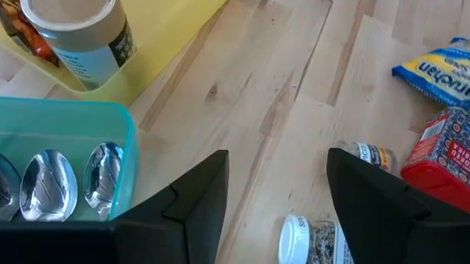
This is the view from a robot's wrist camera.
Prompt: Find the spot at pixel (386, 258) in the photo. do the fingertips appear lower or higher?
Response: Higher

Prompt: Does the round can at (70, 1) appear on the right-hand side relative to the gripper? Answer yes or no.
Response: No

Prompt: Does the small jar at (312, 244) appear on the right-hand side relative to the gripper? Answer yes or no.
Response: Yes

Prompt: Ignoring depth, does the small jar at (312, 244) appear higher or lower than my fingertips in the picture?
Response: Lower

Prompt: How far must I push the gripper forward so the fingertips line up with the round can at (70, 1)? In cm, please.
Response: 10.5 centimeters

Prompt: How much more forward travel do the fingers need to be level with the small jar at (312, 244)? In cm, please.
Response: 7.1 centimeters

